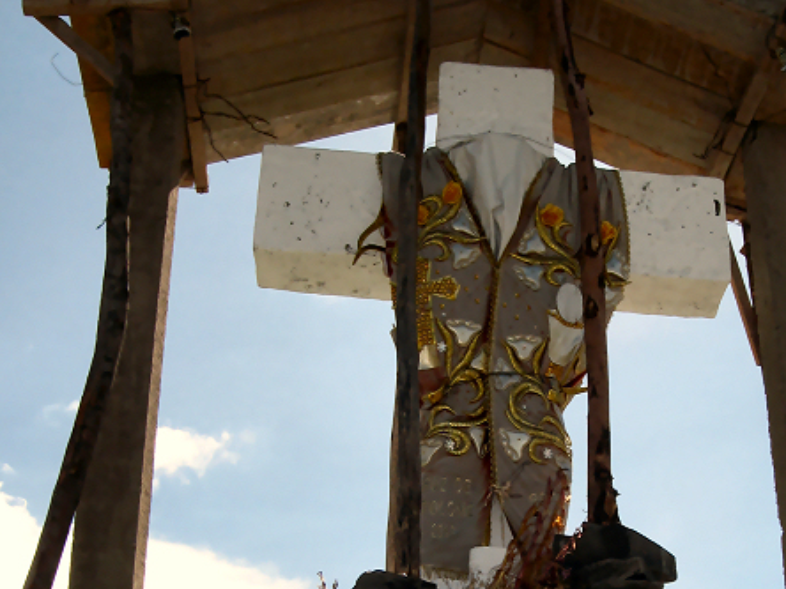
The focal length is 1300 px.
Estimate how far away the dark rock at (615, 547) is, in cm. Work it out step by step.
Opposite edges: (567, 557), (676, 574)
Actual span ≈ 35.1 cm
Span in pixels = √((676 − 567)² + (574 − 557)²) = 110 px
Depth = focal length × actual span ÷ span in pixels = 1300 × 35.1 ÷ 110 = 414.8 cm
